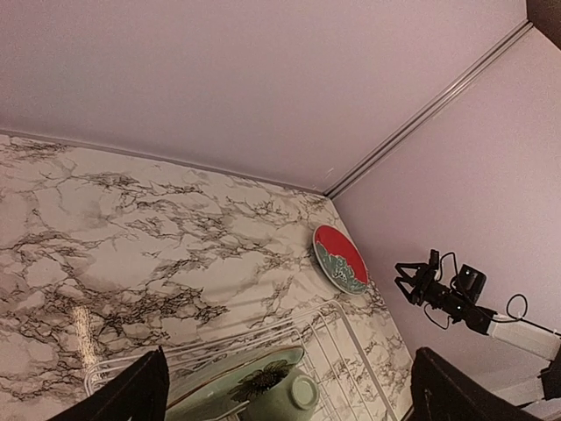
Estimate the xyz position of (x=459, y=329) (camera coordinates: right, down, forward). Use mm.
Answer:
(498, 324, 707)

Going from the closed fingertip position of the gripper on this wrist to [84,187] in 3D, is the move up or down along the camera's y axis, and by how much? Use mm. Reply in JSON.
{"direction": "up", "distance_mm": 100}

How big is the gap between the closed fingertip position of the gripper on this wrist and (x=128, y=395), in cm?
5.4

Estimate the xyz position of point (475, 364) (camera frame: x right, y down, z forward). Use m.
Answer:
(0.544, 0.425, 0.658)

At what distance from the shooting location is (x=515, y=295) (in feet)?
2.033

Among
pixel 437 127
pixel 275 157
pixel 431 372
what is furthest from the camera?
pixel 437 127

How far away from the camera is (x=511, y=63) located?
64.3cm

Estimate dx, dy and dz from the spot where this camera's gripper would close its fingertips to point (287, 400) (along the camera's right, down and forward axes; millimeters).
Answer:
(1, 192, 250)

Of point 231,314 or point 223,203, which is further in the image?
point 223,203

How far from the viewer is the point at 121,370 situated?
0.292 metres

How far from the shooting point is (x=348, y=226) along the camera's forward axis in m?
1.001

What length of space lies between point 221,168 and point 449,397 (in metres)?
0.688

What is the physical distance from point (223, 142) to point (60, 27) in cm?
41.5

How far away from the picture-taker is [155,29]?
35.4 cm

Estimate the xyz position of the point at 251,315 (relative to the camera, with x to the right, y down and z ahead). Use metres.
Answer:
(-0.061, 0.171, 0.491)

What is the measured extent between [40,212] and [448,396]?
47.6cm

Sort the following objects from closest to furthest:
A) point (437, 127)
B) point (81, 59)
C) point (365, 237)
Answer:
point (81, 59) < point (437, 127) < point (365, 237)

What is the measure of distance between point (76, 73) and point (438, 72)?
857 mm

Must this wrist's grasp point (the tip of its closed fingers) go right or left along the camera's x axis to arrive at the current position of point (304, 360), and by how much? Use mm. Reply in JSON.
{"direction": "right", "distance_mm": 33}

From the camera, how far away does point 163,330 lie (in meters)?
0.367

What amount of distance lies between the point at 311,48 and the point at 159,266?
474 mm

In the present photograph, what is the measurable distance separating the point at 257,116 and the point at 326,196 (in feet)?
1.645

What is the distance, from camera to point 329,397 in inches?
18.92

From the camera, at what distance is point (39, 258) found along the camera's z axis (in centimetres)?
29.1

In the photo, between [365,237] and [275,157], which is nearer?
[275,157]

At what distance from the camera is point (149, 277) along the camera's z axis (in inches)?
15.80

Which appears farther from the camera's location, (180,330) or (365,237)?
(365,237)
